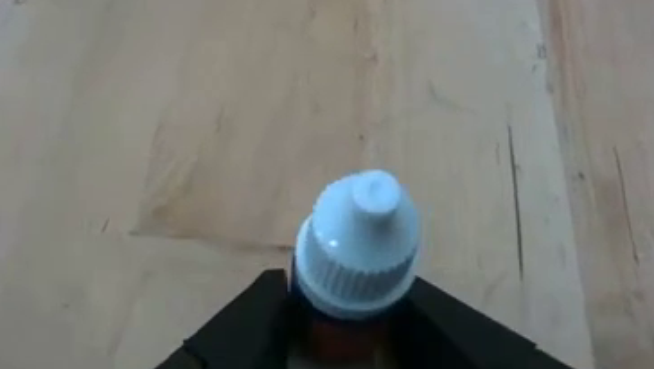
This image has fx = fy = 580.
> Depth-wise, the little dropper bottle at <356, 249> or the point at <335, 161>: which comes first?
The nearer one is the little dropper bottle at <356, 249>.
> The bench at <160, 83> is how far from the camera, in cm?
Approximately 13.3 centimetres.
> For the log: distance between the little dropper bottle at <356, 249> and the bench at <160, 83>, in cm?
Roughly 7.6 centimetres in a straight line.
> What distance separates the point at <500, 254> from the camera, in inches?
4.7 inches or so.
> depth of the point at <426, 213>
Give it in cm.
It's about 12.2 centimetres away.
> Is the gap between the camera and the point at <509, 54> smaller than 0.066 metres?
No
